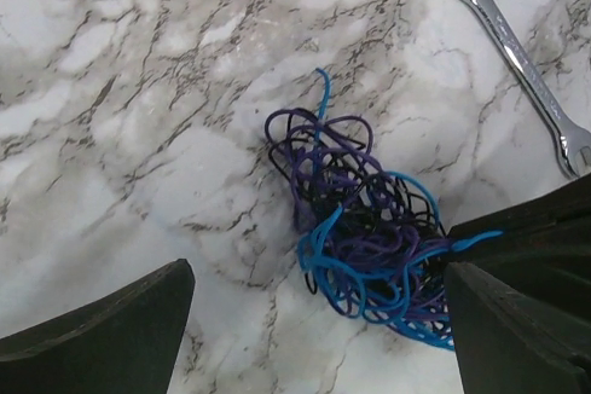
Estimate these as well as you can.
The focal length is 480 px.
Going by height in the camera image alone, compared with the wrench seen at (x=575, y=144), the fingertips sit lower.
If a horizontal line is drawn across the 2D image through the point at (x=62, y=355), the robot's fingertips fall above it.
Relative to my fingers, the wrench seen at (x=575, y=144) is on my right.
